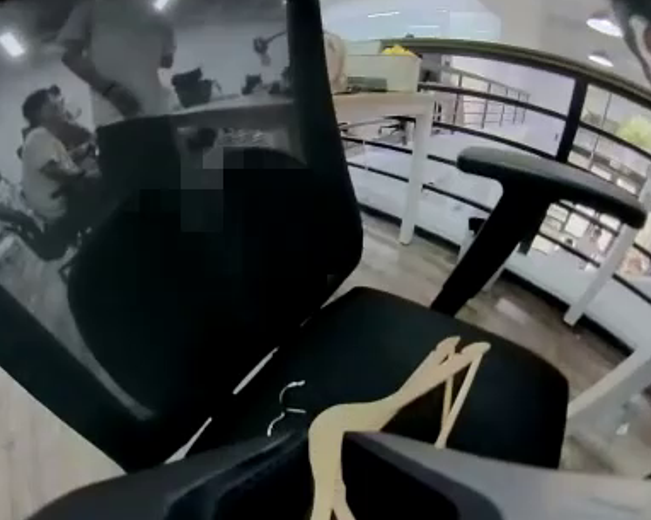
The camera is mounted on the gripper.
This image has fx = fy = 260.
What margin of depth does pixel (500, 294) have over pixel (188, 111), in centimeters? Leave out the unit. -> 85.2
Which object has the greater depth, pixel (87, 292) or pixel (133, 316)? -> pixel (133, 316)
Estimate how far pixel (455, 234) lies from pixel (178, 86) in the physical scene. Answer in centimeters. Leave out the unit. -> 141.2
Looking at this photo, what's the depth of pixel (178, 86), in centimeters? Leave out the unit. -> 20.2
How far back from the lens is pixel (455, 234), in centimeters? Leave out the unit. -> 133.6
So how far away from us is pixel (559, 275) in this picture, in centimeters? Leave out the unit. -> 102.0
